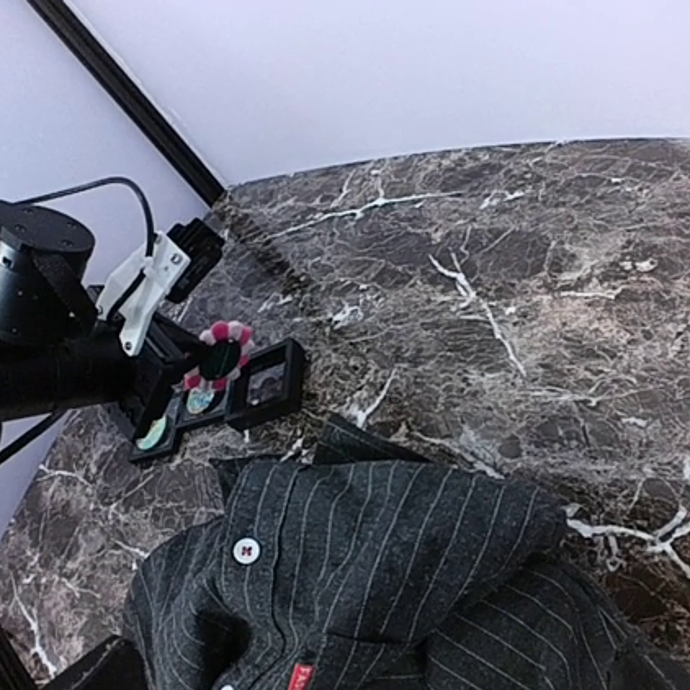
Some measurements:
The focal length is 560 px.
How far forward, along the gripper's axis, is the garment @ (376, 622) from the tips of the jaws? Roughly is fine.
73mm
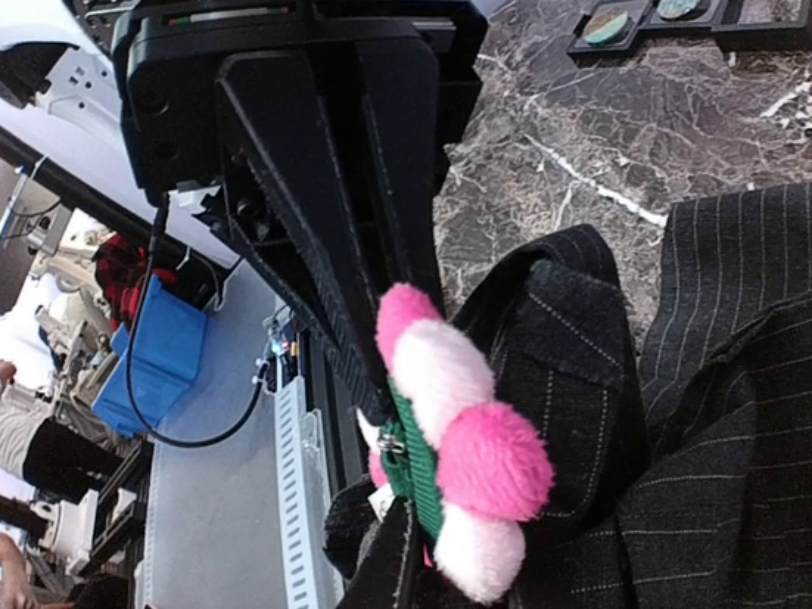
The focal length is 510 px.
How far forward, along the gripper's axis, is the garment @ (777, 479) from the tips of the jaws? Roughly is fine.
27mm
